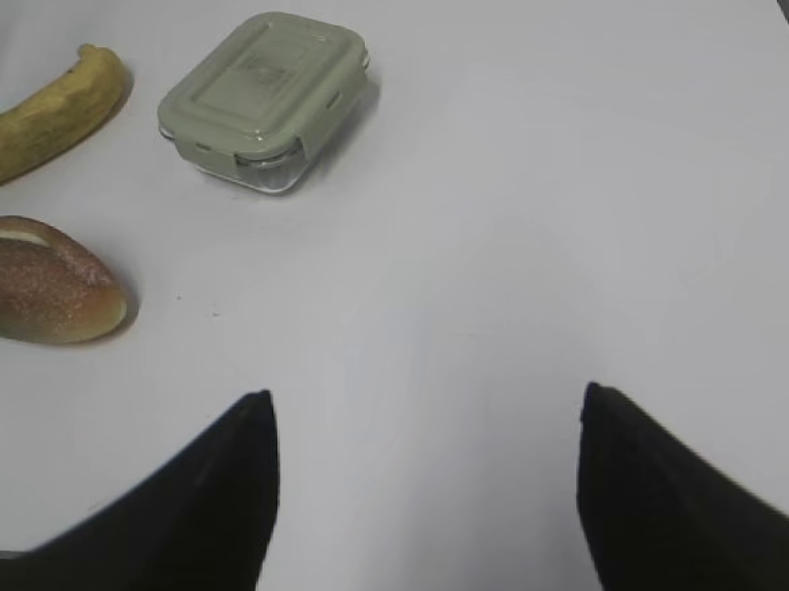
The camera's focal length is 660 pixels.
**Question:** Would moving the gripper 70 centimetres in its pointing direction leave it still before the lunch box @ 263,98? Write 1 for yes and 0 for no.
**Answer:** 0

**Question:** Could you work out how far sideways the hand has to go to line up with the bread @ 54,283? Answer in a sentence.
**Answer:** For the fingers to line up with the bread @ 54,283, the hand should shift 0.198 metres left.

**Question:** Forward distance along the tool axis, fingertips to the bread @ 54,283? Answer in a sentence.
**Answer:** To be level with the bread @ 54,283, the gripper must still advance 0.237 metres.

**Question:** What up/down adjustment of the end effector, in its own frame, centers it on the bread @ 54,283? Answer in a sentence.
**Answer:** The gripper's vertical error to the bread @ 54,283, expressed in its own frame, is 0.069 metres down.

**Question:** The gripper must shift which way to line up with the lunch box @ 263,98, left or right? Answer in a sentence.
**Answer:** Relative to my fingers, the lunch box @ 263,98 is on my left.

